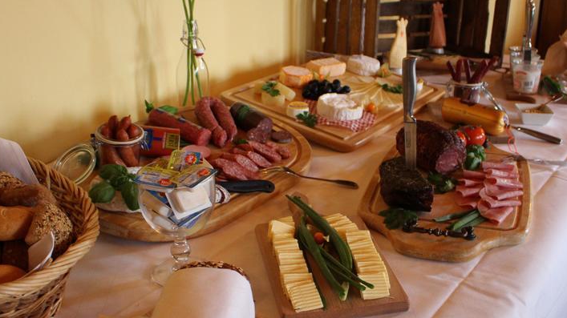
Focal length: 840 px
Question: Is it the surface at (513, 198) or the wooden serving tray at (328, 131) that's farther from the camera? Format: JSON
Answer: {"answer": "wooden serving tray at (328, 131)"}

Question: Is it the drinking glass at (172, 227) or the carving knife at (410, 112) that's farther from the camera? Format: JSON
Answer: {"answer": "carving knife"}

Question: Depth of the surface at (326, 130) from the viewer? I need it in cm. Format: JSON
Answer: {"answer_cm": 173}

Question: Let me know the depth of the cheese platter at (332, 98). I need it in cm. Format: JSON
Answer: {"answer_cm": 181}

Question: Is the surface at (150, 46) less than 70 cm away from where the picture was taken? Format: JSON
Answer: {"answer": false}

Question: How far into the scene is the surface at (235, 120), counting from the camera? I need it in cm. Format: JSON
Answer: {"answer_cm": 172}

